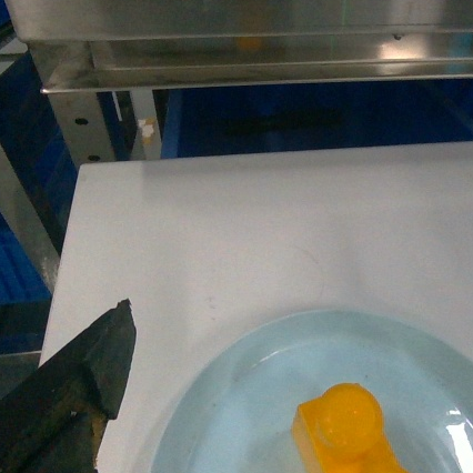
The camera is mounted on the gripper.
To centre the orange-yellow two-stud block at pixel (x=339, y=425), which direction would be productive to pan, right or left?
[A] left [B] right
B
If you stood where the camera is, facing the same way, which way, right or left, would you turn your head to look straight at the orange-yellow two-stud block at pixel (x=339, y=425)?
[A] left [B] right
B
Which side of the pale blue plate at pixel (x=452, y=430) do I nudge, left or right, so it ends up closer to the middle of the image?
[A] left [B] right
B
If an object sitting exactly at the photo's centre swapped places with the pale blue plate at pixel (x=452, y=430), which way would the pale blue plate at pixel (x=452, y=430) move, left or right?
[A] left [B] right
A
